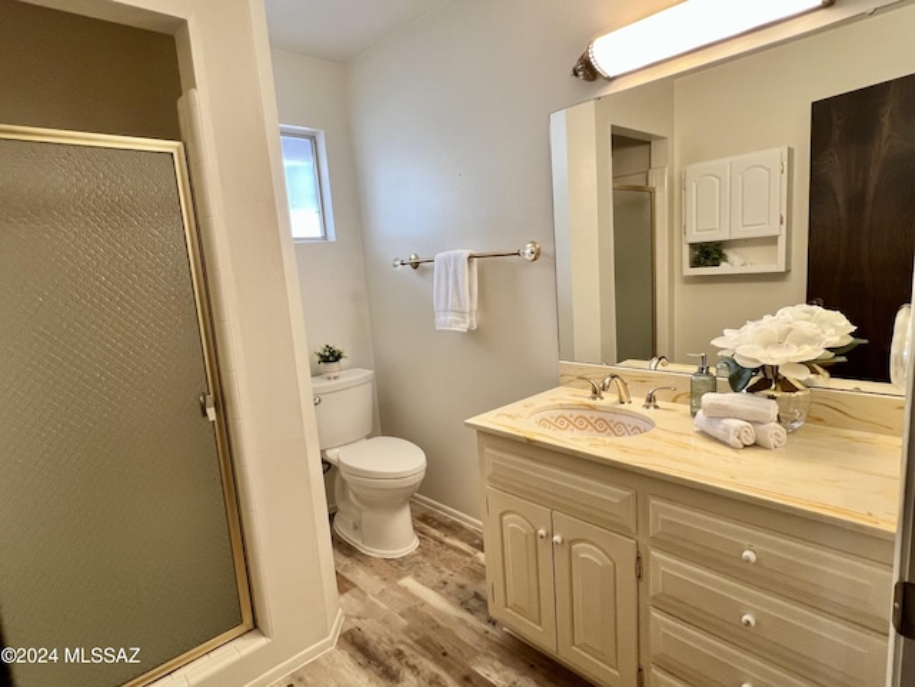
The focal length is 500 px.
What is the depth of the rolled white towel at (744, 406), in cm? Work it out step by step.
Endpoints: (700, 401), (778, 412)
Actual size ≈ 20.8 cm
Size in pixels = sqrt((778 - 700)^2 + (412 - 401)^2) = 79 px
Distance = focal length * actual size / size in pixels = 500 * 20.8 / 79 = 131.6 cm
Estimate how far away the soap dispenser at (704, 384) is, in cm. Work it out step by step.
Endpoints: (697, 355), (695, 416)
Actual size ≈ 19.1 cm
Size in pixels = sqrt((697 - 695)^2 + (416 - 355)^2) = 61 px
Distance = focal length * actual size / size in pixels = 500 * 19.1 / 61 = 156.6 cm
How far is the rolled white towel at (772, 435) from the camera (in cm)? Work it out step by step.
Endpoints: (754, 435), (787, 435)
Actual size ≈ 8.4 cm
Size in pixels = 787 - 754 = 33 px
Distance = focal length * actual size / size in pixels = 500 * 8.4 / 33 = 127.3 cm
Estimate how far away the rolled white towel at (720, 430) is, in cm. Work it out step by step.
Endpoints: (694, 425), (755, 438)
Actual size ≈ 16.5 cm
Size in pixels = sqrt((755 - 694)^2 + (438 - 425)^2) = 62 px
Distance = focal length * actual size / size in pixels = 500 * 16.5 / 62 = 133.1 cm
